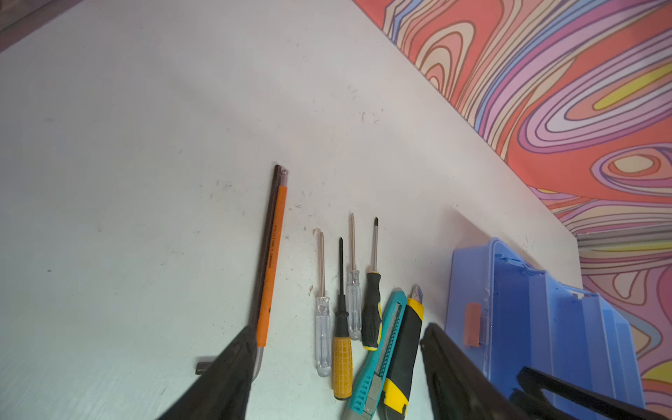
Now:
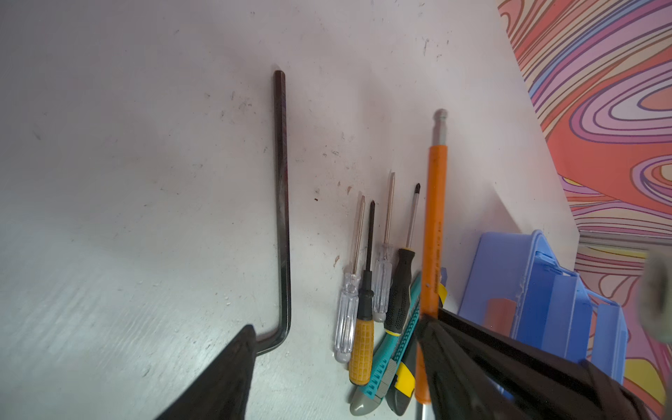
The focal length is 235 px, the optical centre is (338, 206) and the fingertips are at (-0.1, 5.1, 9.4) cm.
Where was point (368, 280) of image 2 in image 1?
[342, 303]
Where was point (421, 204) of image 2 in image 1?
[382, 234]
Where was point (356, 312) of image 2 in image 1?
[331, 330]
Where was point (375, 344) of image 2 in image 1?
[356, 361]
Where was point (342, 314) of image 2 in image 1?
[318, 333]
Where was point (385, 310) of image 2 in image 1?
[359, 328]
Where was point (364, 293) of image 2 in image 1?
[340, 313]
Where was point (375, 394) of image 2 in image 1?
[363, 410]
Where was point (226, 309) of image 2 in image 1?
[223, 337]
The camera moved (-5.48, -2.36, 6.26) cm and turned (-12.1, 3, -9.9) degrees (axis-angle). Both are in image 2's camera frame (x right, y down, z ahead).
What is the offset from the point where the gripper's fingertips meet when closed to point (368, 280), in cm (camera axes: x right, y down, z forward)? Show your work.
In image 1: (342, 303)
Lens distortion: small
Without the rotation = (342, 303) rotated by (12.1, -3, 9.9) degrees = (318, 247)
Parallax in x = 318 - 368 = -50 px
Pixels from centre = 318 - 338 = -20 px
Depth = (focal length × move right - pixels from centre × move ahead) / parallax = (235 × (-5.48) - (-20) × 6.26) / (-50) = (-1287.8 - (-125.2)) / (-50) = -1162.6 / (-50) = 23.3 cm
Right of the camera ≈ 2.9 cm
Down from the camera ≈ 6.8 cm
From the fingertips = (right, down, depth) - fingertips = (2.9, 6.8, 23.3) - (-0.1, 5.1, 9.4) = (3.0, 1.7, 13.9) cm
Between the fingers? no
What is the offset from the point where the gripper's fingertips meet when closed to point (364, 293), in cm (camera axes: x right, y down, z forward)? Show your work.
In image 1: (340, 313)
Lens distortion: small
Without the rotation = (340, 313) rotated by (12.1, -3, 9.9) degrees = (315, 256)
Parallax in x = 315 - 364 = -49 px
Pixels from centre = 315 - 338 = -23 px
Depth = (focal length × move right - pixels from centre × move ahead) / parallax = (235 × (-5.48) - (-23) × 6.26) / (-49) = (-1287.8 - (-143.98)) / (-49) = -1143.82 / (-49) = 23.3 cm
Right of the camera ≈ 2.6 cm
Down from the camera ≈ 8.0 cm
From the fingertips = (right, down, depth) - fingertips = (2.6, 8.0, 23.3) - (-0.1, 5.1, 9.4) = (2.7, 2.9, 13.9) cm
Between the fingers? no
